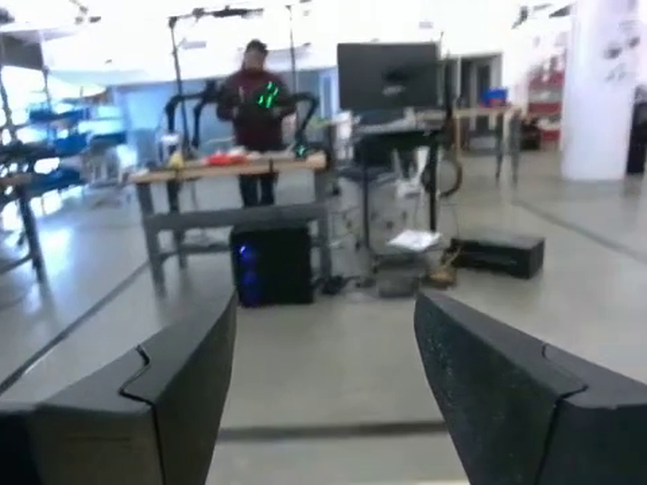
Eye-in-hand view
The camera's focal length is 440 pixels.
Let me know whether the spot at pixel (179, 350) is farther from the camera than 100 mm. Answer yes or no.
no
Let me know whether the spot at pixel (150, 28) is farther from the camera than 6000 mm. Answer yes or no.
no
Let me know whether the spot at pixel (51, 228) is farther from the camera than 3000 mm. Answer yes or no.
yes
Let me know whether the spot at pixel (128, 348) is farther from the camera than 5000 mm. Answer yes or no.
no
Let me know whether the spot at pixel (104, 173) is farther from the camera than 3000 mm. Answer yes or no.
yes
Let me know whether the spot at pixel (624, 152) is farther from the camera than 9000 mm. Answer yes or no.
no
